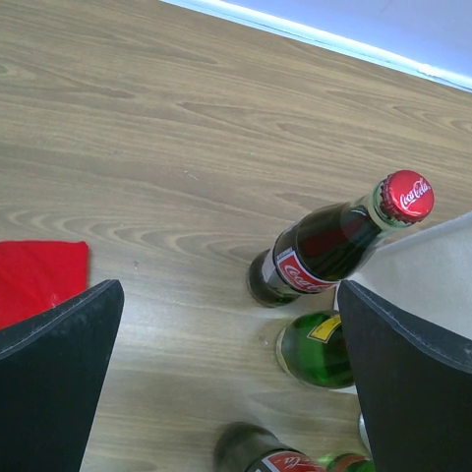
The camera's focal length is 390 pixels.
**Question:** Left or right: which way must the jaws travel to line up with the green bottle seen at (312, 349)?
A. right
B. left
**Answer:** A

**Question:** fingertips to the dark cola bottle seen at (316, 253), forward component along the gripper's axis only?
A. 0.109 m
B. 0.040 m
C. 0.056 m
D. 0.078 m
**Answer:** D

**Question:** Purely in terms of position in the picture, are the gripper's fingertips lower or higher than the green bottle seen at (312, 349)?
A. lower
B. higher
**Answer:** B

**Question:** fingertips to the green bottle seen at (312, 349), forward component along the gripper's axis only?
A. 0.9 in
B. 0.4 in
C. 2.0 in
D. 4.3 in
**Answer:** C

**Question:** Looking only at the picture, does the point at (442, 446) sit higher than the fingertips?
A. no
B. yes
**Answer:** A

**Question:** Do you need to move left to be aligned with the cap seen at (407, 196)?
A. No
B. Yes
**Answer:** A

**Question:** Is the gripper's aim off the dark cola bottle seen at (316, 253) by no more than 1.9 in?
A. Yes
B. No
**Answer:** B

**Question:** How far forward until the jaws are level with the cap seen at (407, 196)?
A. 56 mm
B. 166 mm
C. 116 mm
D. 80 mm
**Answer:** A

